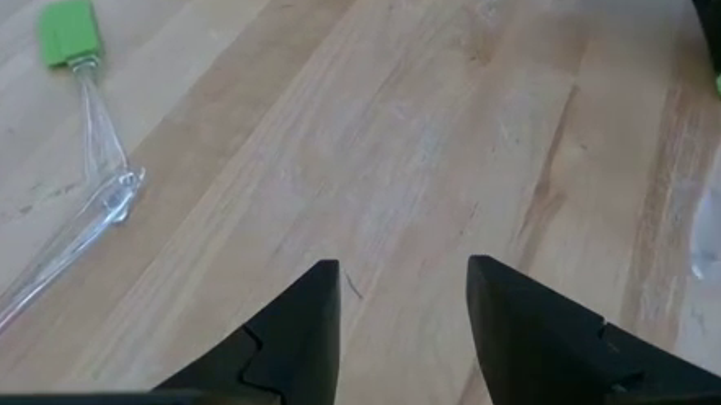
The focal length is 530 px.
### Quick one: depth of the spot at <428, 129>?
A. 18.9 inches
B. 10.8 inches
B

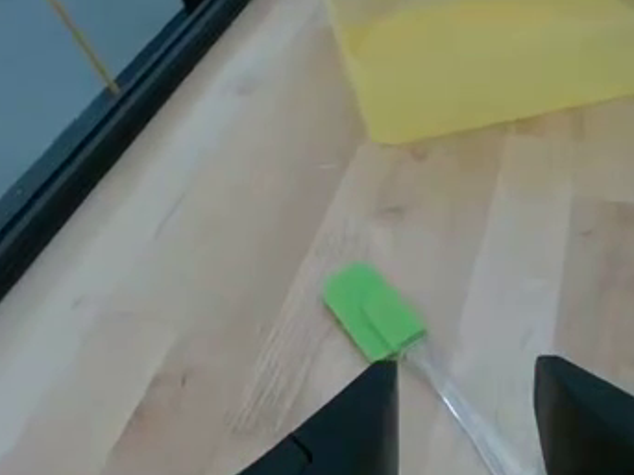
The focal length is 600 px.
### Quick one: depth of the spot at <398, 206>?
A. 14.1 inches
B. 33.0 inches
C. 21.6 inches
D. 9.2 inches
A

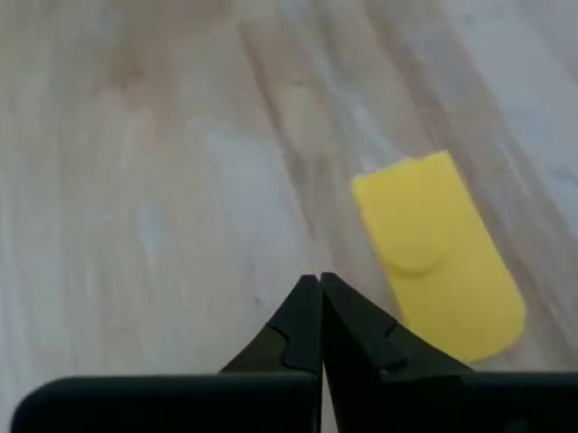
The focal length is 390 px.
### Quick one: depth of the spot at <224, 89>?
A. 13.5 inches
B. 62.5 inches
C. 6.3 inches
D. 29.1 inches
C

